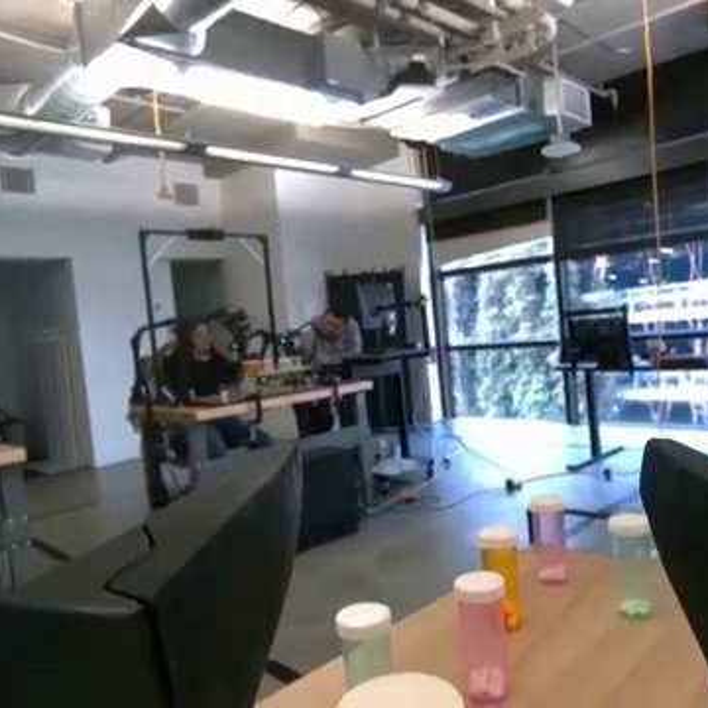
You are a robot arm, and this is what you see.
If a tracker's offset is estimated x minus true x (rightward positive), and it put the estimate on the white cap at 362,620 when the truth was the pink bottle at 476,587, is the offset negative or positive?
negative
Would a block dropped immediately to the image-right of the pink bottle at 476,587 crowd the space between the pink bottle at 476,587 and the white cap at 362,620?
no
